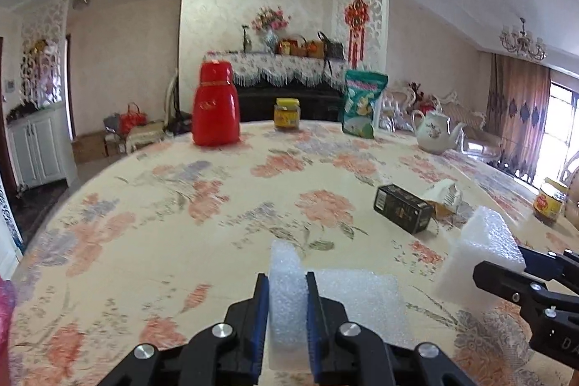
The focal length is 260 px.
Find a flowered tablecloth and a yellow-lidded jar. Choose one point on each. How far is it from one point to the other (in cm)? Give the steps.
Flowered tablecloth: pixel (204, 236), depth ≈ 30.0 cm
Yellow-lidded jar: pixel (286, 114), depth ≈ 80.7 cm
Difference in the image plane ≈ 38.4 cm
Depth difference = 80.7 - 30.0 = 50.7 cm
Straight-line distance = √(difference in the image plane² + depth difference²) = √(38.4² + 50.7²) = 63.6 cm
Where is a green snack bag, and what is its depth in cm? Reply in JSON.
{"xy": [363, 105], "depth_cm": 78.9}
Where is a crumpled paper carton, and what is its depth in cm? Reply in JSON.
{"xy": [444, 195], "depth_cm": 35.6}
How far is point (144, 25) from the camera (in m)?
2.519
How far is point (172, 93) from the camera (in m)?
2.306
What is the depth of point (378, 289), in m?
0.135
